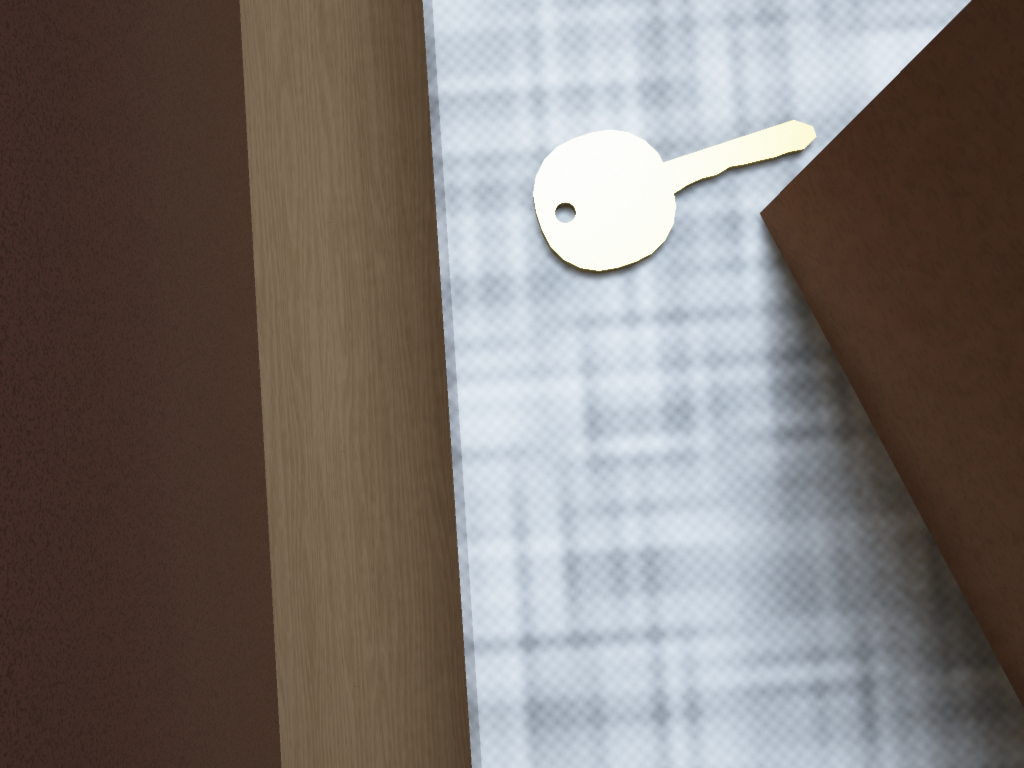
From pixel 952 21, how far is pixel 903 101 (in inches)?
0.80

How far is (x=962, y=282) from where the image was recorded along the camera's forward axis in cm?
15.3

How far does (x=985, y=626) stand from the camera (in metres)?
0.216

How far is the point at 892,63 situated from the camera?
8.88 inches

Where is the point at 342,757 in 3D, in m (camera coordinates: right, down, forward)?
(-0.137, 0.302, 0.947)

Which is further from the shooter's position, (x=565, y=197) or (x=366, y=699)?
(x=366, y=699)

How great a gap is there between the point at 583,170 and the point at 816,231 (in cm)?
4.7

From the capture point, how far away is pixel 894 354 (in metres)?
0.191

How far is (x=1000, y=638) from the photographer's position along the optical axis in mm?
211

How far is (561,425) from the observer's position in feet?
0.728

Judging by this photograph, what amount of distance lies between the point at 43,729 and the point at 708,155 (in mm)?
410

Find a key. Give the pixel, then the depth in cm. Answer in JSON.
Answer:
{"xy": [634, 190], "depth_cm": 22.1}

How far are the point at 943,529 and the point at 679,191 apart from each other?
79 mm

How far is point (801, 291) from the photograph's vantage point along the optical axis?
0.223 metres

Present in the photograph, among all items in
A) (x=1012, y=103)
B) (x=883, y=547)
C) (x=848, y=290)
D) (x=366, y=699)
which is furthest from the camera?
(x=366, y=699)

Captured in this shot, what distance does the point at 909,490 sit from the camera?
21.9 centimetres

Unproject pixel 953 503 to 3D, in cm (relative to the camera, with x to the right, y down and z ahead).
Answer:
(7.5, 2.0, 19.9)

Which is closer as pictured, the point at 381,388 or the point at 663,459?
the point at 663,459
